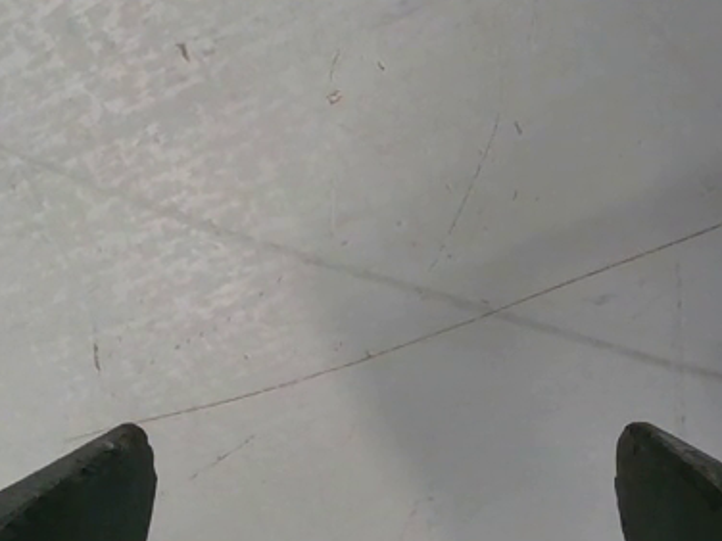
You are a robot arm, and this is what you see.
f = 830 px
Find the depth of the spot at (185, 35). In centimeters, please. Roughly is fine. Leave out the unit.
17
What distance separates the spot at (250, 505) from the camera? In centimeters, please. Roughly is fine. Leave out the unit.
20
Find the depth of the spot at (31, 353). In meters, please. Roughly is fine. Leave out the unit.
0.20
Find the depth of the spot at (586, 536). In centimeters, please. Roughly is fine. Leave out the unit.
19
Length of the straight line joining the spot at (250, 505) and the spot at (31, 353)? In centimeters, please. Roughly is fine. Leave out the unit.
7
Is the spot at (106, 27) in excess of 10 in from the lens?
no
